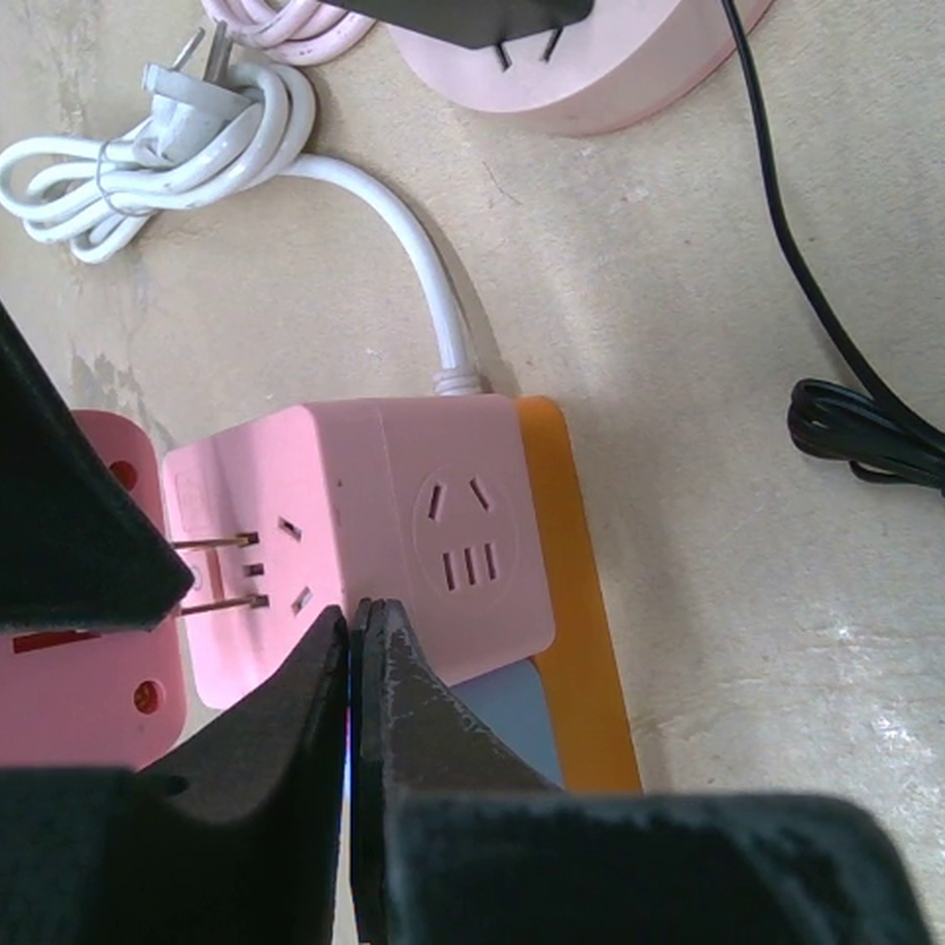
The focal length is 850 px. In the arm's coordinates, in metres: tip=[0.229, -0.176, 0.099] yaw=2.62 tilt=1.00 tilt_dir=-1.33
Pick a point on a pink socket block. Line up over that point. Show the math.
Pink socket block: at (378, 493)
Going straight down, the gripper lands at: (481, 583)
Offset right in the picture ≈ -0.010 m
Offset up in the picture ≈ 0.020 m
Picture right, in the arm's axes = (cos(yaw), sin(yaw)) = (cos(2.62), sin(2.62)) = (-0.867, 0.498)
Picture up, in the arm's axes = (-sin(yaw), cos(yaw)) = (-0.498, -0.867)
Move = offset right * picture right + offset up * picture up = -0.010 * (-0.867, 0.498) + 0.020 * (-0.498, -0.867) = (-0.001, -0.022) m
Goal = tip + move = (0.229, -0.176) + (-0.001, -0.022) = (0.228, -0.198) m
Length of the move = sqrt((-0.001)^2 + (-0.022)^2) = 0.022 m
Lined up to begin with (within 0.02 m)? 0.022 >= 0.02, so no
